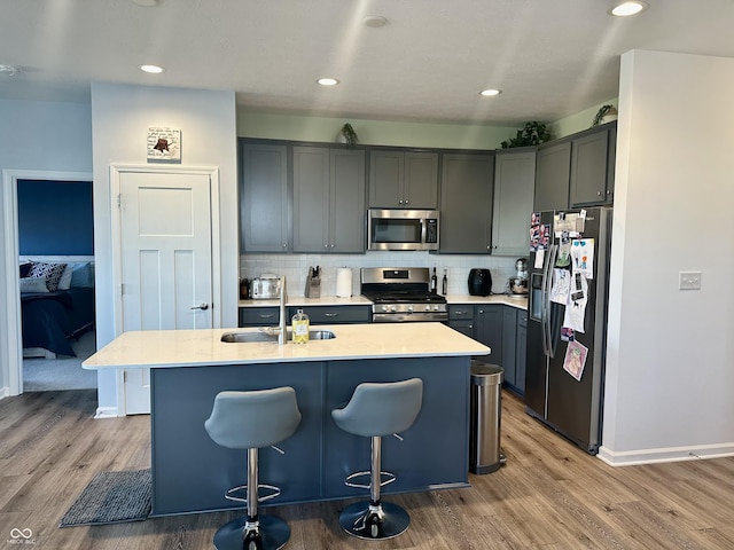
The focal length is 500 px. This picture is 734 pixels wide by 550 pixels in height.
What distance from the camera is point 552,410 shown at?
384 cm

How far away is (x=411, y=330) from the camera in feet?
10.6

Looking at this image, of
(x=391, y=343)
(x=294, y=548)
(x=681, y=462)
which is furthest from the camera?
(x=681, y=462)

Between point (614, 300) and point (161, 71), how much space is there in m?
3.52

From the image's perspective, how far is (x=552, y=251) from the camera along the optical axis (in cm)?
373

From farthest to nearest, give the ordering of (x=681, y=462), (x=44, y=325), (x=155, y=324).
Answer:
(x=44, y=325), (x=155, y=324), (x=681, y=462)

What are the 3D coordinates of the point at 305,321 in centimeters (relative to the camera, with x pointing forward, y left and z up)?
(286, 35, -27)

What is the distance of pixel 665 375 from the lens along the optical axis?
3340mm

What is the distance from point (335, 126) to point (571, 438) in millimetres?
3542

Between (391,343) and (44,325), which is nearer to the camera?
(391,343)

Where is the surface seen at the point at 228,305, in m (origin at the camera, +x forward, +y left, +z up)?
(4.25, 1.18, -0.26)

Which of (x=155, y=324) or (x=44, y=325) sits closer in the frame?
(x=155, y=324)

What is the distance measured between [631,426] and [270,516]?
239cm

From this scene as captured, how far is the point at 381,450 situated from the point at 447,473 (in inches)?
19.3

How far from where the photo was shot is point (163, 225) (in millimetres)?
4070

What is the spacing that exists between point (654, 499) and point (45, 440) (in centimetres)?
404

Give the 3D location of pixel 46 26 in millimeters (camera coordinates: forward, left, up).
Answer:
(2822, 1811, 1402)

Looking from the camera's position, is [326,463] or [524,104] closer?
[326,463]

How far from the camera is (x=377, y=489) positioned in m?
2.57

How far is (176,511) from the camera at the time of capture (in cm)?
263

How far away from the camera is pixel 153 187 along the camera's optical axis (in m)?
4.03

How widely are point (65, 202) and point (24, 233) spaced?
813 mm

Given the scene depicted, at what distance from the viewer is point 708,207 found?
3303 mm
